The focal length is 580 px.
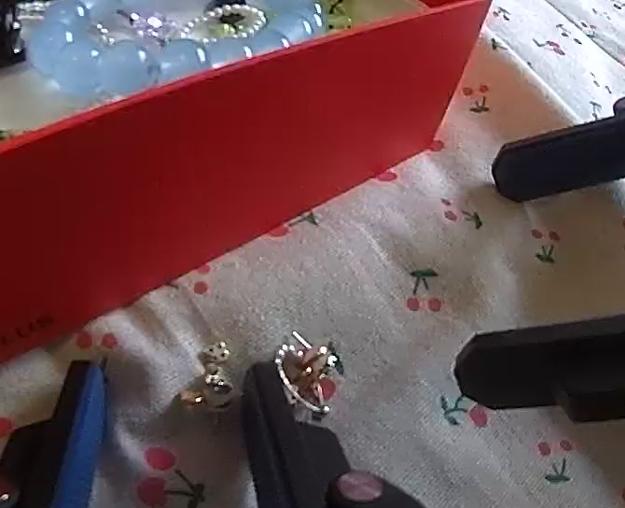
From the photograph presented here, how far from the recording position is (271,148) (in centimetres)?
11.8

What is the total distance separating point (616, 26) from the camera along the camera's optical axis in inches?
11.32

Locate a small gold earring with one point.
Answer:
[209, 387]

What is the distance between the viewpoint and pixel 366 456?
0.389 feet

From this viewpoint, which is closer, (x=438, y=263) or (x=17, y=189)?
(x=17, y=189)

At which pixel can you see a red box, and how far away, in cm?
[45,247], 9.1 cm

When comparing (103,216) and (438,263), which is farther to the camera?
(438,263)

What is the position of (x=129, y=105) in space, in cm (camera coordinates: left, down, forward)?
(2.7, -2.3, 8.2)

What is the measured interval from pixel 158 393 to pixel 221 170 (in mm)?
47

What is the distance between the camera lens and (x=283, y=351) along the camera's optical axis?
127 mm

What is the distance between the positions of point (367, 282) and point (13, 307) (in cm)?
8.3

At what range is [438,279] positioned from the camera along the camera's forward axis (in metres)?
0.15

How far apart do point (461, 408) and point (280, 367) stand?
0.05 meters

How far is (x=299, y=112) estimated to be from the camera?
0.380ft

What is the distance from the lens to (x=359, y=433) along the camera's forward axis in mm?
122

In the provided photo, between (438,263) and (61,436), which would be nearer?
(61,436)

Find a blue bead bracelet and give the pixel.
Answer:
(166, 22)

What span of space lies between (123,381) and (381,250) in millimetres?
73

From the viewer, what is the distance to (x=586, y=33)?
0.902ft

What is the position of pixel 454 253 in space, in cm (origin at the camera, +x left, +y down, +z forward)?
(-4.0, 0.0, 15.6)

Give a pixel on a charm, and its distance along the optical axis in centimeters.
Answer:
(310,373), 12.6 centimeters
